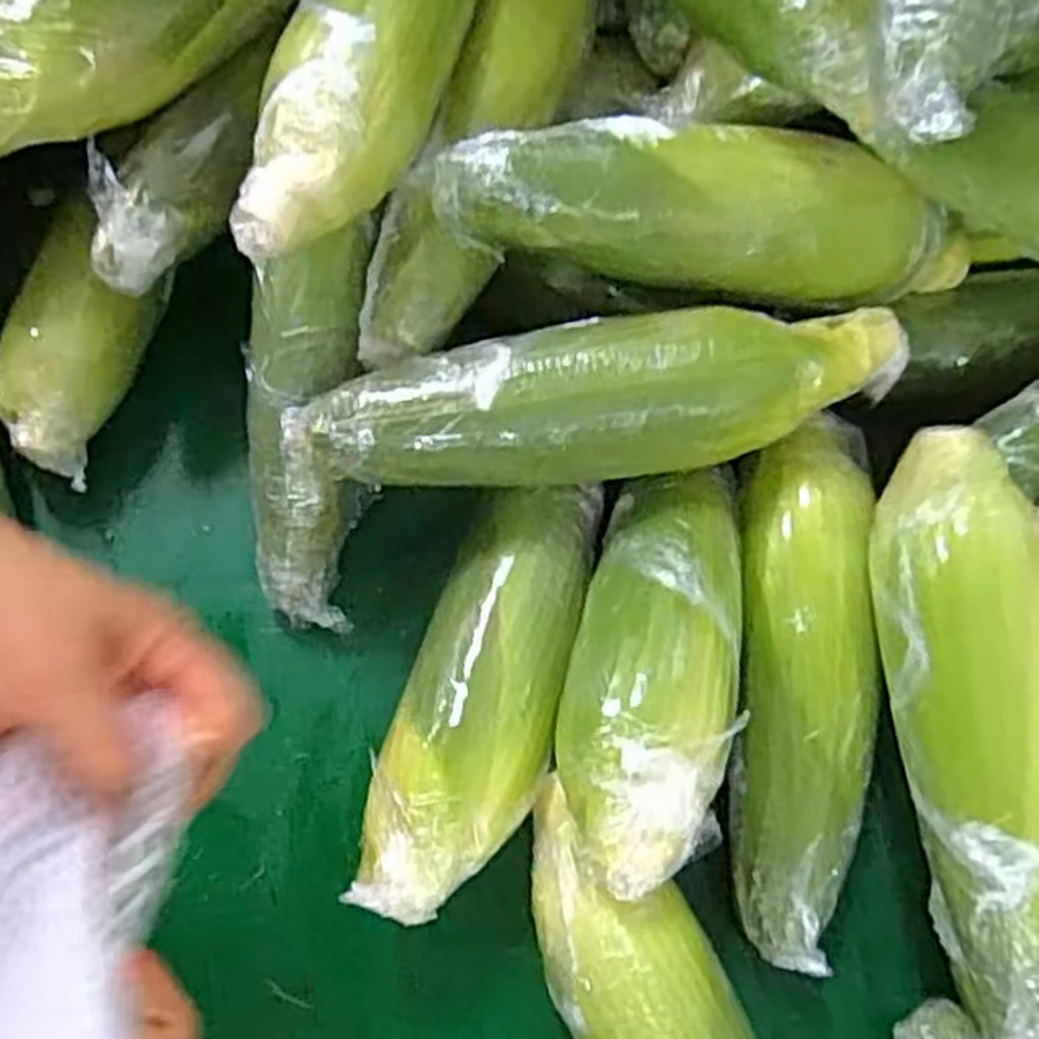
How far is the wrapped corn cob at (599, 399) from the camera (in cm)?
40.5
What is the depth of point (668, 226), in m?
0.371
